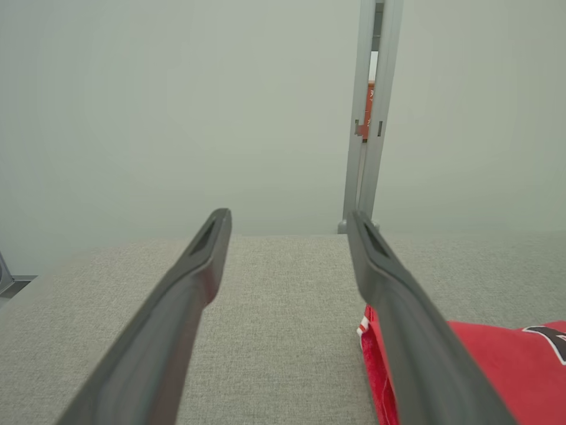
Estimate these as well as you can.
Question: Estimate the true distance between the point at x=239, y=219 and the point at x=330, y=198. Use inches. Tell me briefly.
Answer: Between the point at x=239, y=219 and the point at x=330, y=198, the distance is 9.6 inches.

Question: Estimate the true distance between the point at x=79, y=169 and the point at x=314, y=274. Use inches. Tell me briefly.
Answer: Between the point at x=79, y=169 and the point at x=314, y=274, the distance is 26.4 inches.

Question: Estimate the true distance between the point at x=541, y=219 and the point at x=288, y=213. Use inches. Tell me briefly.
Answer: Between the point at x=541, y=219 and the point at x=288, y=213, the distance is 27.1 inches.

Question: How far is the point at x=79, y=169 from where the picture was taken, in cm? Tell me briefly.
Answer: From the lens, the point at x=79, y=169 is about 69.8 centimeters away.

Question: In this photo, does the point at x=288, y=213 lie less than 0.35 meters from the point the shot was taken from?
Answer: no

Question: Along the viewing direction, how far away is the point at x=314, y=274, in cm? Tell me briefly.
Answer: In this image, the depth of the point at x=314, y=274 is roughly 35.7 centimeters.

